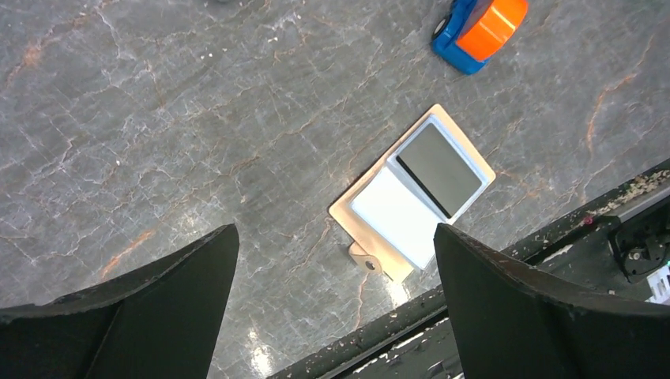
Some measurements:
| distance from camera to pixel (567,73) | 0.396 m. |
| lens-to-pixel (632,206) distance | 0.427 m. |
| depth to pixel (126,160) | 0.286 m. |
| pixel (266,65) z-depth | 0.314 m. |
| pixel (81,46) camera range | 0.278 m. |
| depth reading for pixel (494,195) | 0.371 m. |
